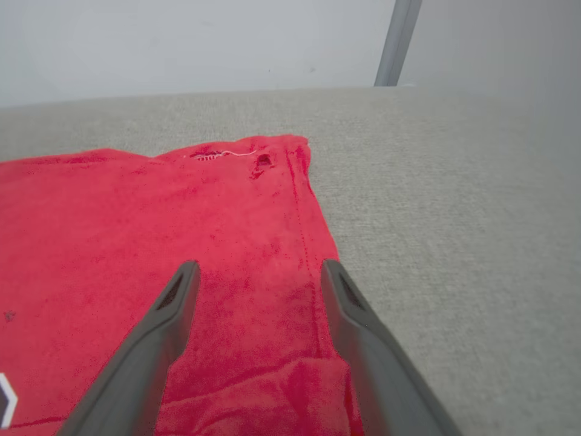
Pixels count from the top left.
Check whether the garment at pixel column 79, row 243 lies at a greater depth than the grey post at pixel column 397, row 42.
No.
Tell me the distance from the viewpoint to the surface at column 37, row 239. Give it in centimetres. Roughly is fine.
About 15 cm.
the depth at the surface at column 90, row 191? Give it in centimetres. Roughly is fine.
About 18 cm.
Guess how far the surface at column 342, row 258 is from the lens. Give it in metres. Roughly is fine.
About 0.17 m.
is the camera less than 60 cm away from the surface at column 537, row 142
Yes.
